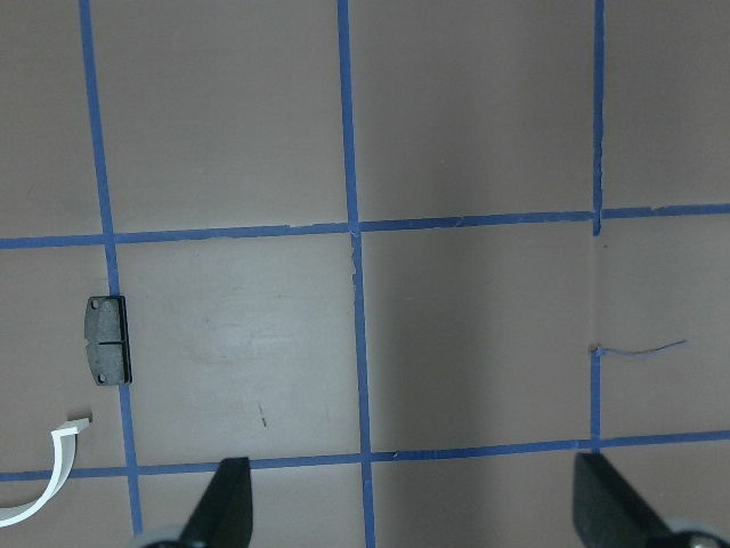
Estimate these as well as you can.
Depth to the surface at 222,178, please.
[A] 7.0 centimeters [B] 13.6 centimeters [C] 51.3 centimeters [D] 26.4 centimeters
[C]
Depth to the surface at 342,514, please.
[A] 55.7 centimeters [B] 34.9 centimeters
[A]
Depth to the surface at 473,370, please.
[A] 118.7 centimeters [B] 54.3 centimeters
[B]
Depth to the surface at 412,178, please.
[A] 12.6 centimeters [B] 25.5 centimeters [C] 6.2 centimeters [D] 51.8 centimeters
[D]
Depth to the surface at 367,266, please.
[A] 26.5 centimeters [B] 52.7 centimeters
[B]
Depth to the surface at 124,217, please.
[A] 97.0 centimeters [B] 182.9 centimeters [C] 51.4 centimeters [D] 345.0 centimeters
[C]
